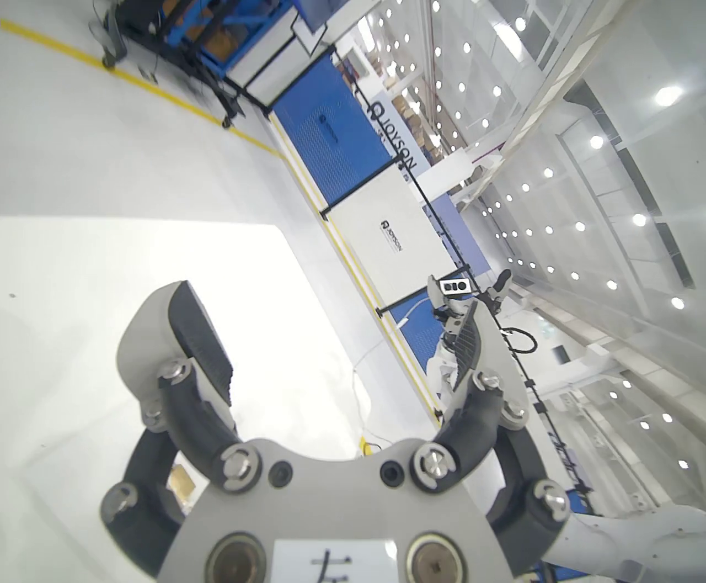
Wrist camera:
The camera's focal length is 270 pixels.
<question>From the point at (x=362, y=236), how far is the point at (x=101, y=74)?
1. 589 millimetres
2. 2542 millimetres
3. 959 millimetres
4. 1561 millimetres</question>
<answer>2</answer>
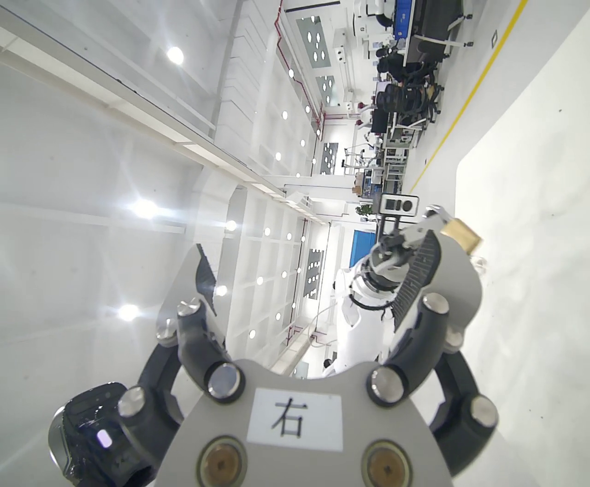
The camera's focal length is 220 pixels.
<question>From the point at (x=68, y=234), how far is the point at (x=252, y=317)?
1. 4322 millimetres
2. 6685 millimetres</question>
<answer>1</answer>
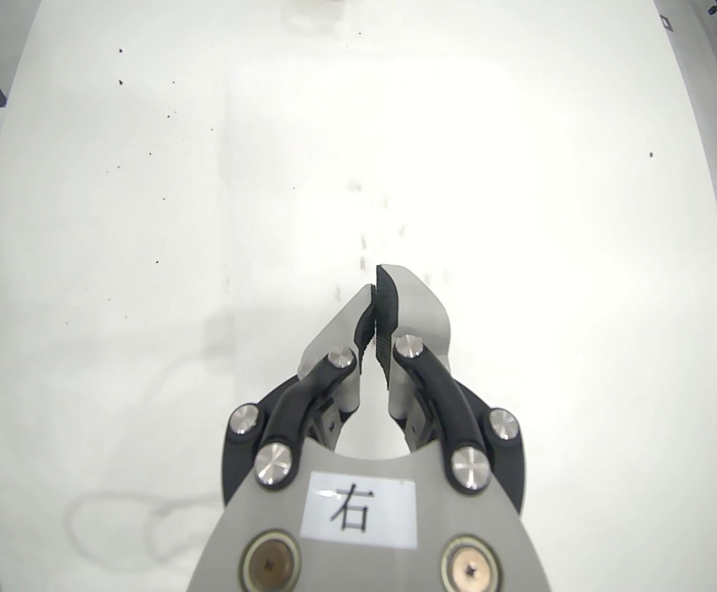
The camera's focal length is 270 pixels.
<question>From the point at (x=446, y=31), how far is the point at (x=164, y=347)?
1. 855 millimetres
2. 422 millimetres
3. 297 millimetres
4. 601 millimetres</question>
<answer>3</answer>
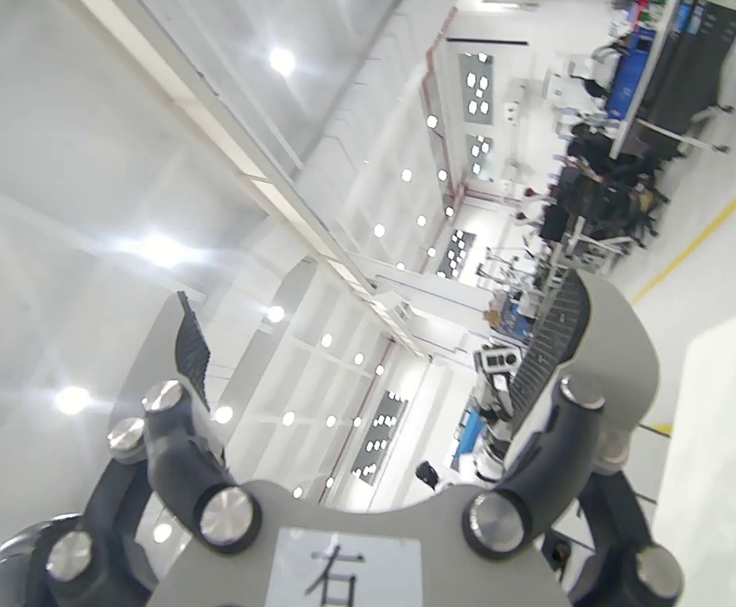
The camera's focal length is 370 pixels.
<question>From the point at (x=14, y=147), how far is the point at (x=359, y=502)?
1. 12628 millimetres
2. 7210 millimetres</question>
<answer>2</answer>
